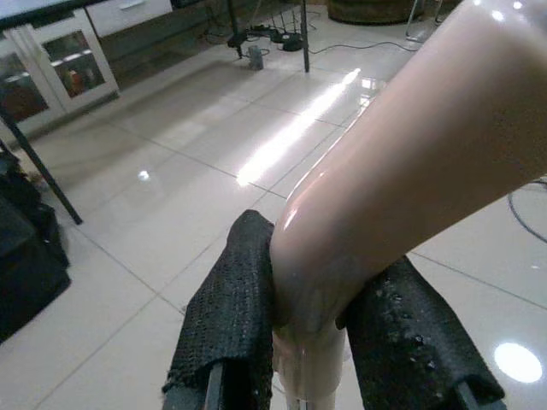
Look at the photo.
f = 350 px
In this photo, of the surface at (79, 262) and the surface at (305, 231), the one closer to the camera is the surface at (305, 231).
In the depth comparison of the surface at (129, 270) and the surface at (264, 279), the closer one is the surface at (264, 279).
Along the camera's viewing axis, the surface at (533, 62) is 6.0 centimeters out.
